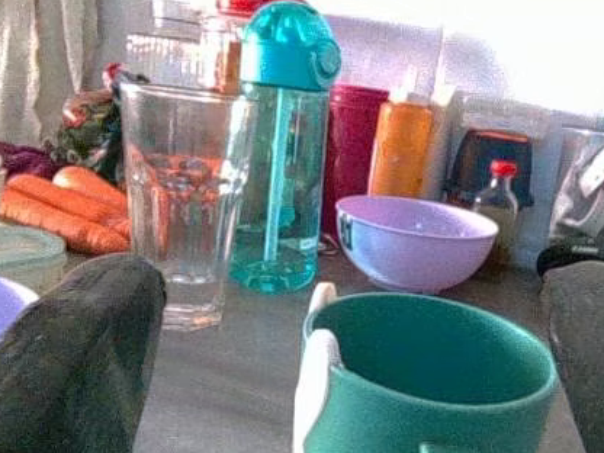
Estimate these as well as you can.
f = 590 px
**Question:** At what distance from the camera does the surface at (582, 132) appear?
**Answer:** About 566 millimetres.

**Question:** Which lies at the greater depth: the mug at pixel (421, 431) or the surface at (48, 177)?
**Answer:** The surface at (48, 177), by depth.

**Question:** How far off is the surface at (185, 29) from whoever took this picture?
**Answer:** 781 millimetres, roughly.

**Question:** Does the camera see the surface at (257, 47) from a shorter distance than the surface at (376, 5)?
**Answer:** Yep

**Question:** Camera distance of the surface at (48, 57)?
**Answer:** 924 millimetres or so.

